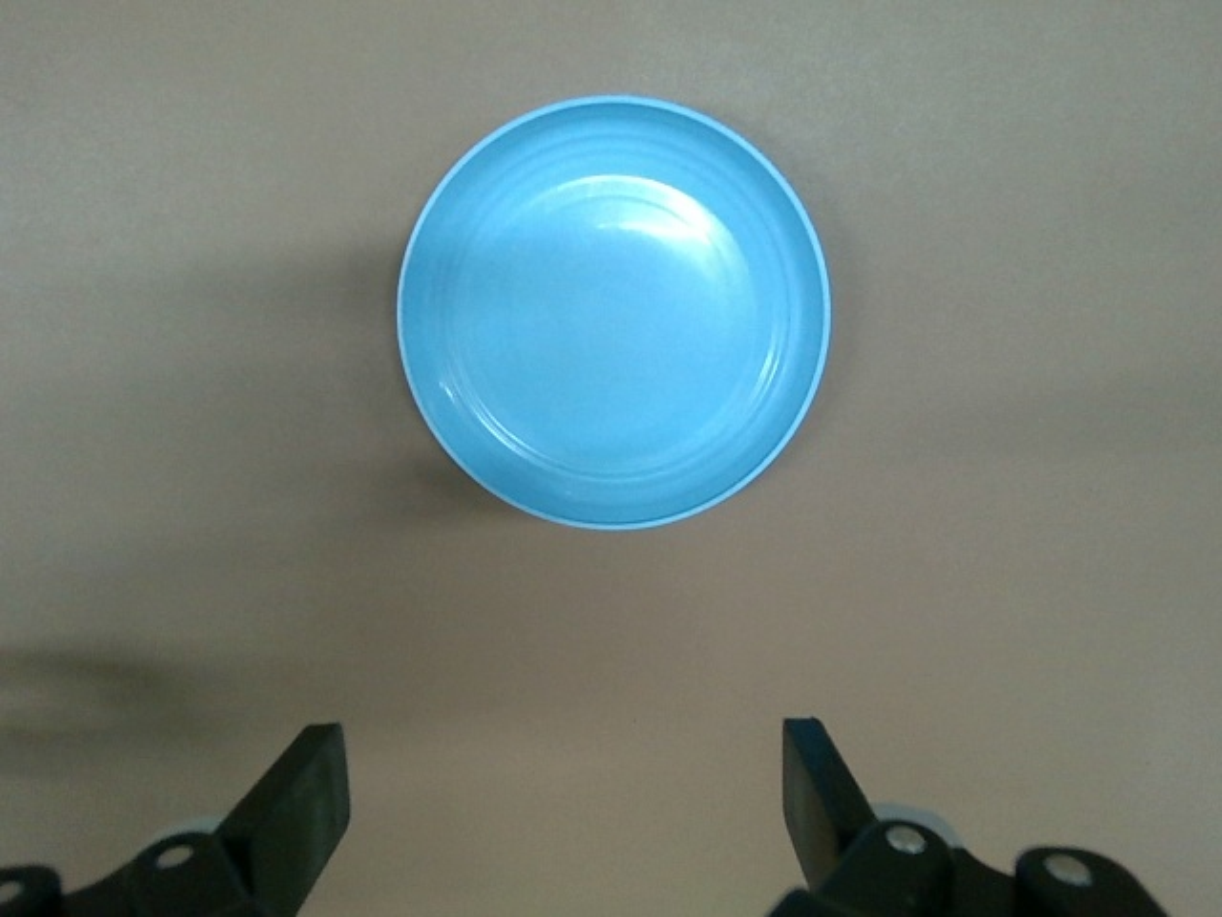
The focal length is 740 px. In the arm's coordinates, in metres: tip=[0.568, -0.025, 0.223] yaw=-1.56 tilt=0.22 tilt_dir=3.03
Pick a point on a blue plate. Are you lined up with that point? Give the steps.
Blue plate: at (617, 314)
Where the gripper would land: (600, 434)
Offset right in the picture: about 0.009 m
Offset up in the picture: about 0.060 m
Picture right, in the arm's axes = (cos(yaw), sin(yaw)) = (cos(-1.56), sin(-1.56)) = (0.011, -1.000)
Picture up, in the arm's axes = (-sin(yaw), cos(yaw)) = (1.000, 0.011)
Move = offset right * picture right + offset up * picture up = 0.009 * (0.011, -1.000) + 0.060 * (1.000, 0.011) = (0.060, -0.008) m
Target = tip + move = (0.568, -0.025) + (0.060, -0.008) = (0.628, -0.033) m
Distance to move = sqrt(0.060^2 + (-0.008)^2) = 0.061 m
Lined up (within 0.02 m)? 0.061 >= 0.02, so no
